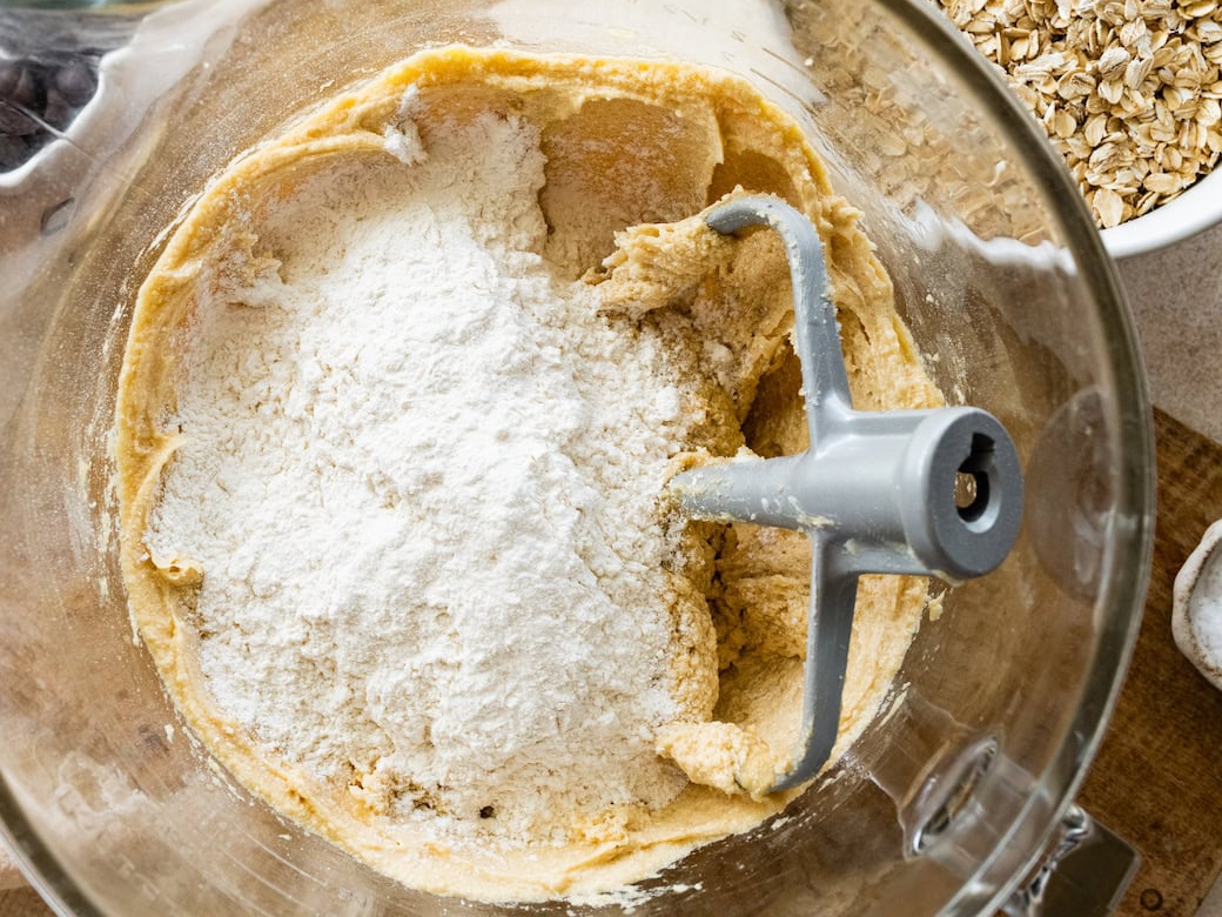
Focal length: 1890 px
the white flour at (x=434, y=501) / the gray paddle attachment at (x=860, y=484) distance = 0.093 metres
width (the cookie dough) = 0.173 metres
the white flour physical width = 0.111 metres
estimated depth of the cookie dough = 0.399 metres
